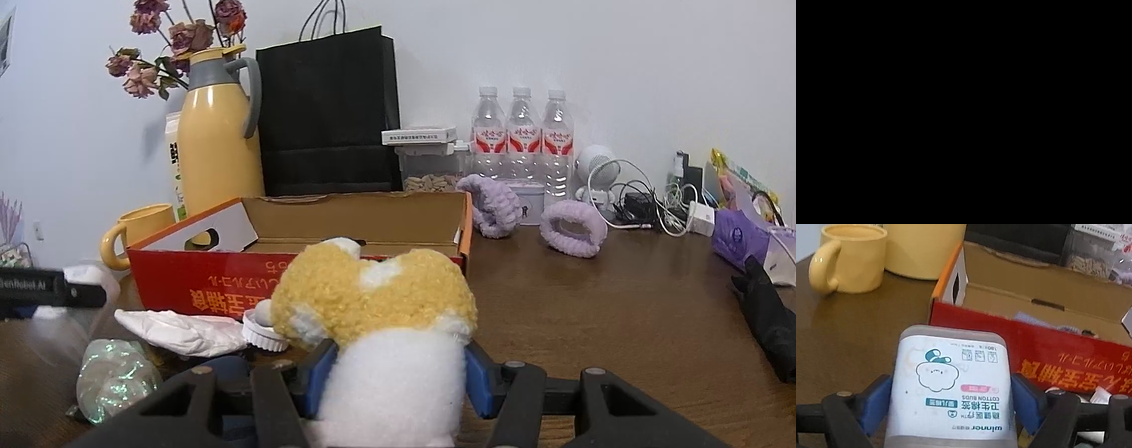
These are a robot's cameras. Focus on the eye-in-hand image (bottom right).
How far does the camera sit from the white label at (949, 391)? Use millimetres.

Roughly 122 mm.

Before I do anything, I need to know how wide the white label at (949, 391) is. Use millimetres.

Roughly 53 mm.

